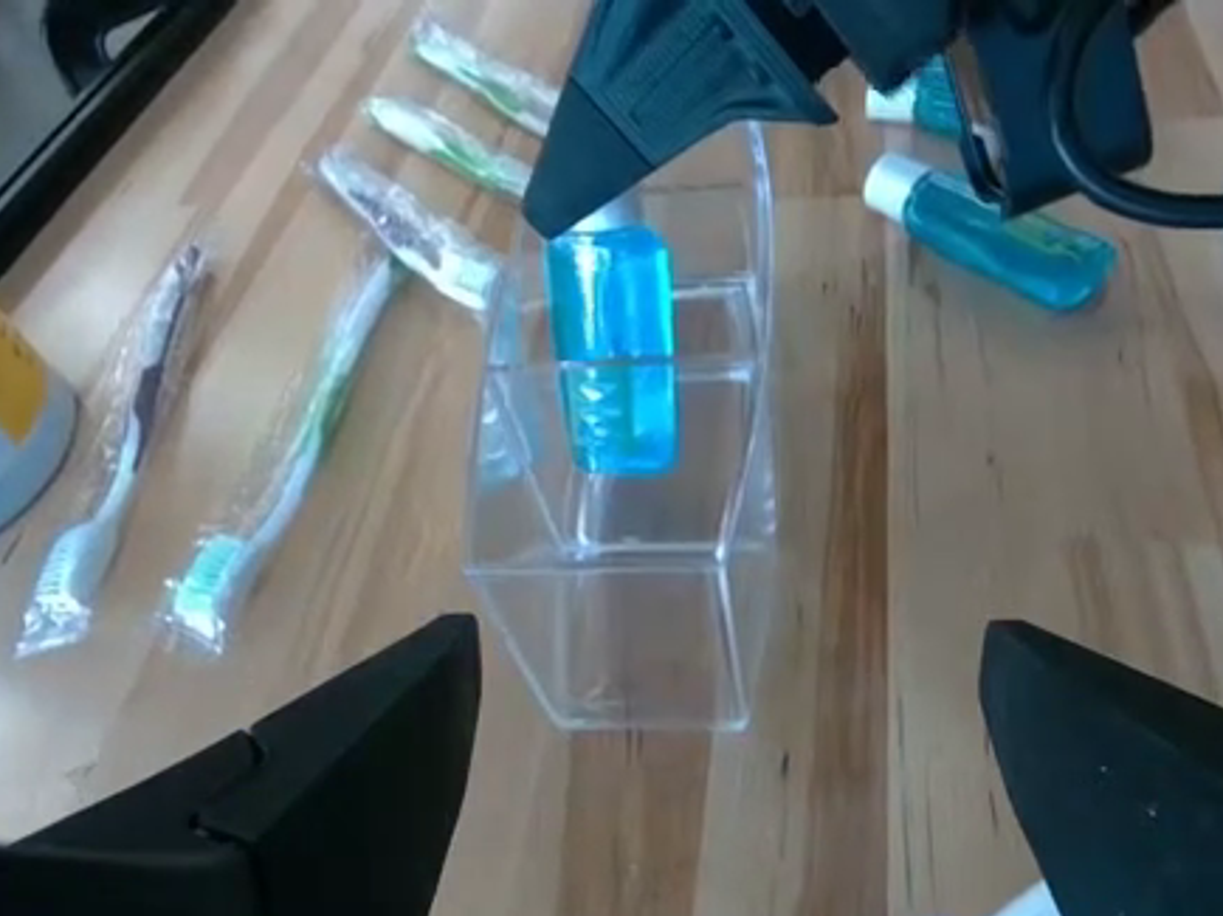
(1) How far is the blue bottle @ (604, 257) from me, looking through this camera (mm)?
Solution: 240
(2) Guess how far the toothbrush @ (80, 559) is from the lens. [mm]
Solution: 305
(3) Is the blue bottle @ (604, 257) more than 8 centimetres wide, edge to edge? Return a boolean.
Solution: false
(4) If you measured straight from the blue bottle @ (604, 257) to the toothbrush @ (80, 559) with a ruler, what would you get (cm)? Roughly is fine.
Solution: 21
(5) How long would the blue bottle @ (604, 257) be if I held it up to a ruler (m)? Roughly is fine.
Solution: 0.07
